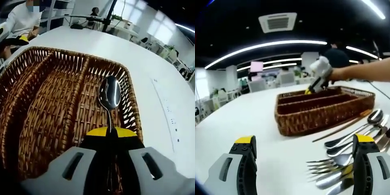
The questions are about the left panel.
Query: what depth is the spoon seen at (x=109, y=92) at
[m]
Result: That's 0.15 m.
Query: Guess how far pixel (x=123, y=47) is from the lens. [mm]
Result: It's about 398 mm away.
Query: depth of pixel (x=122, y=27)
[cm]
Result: Maybe 157 cm.
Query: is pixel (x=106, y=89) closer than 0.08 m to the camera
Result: nope
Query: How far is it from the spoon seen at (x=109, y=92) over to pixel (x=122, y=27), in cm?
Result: Straight line: 232 cm.
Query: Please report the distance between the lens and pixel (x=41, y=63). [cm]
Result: Approximately 12 cm.
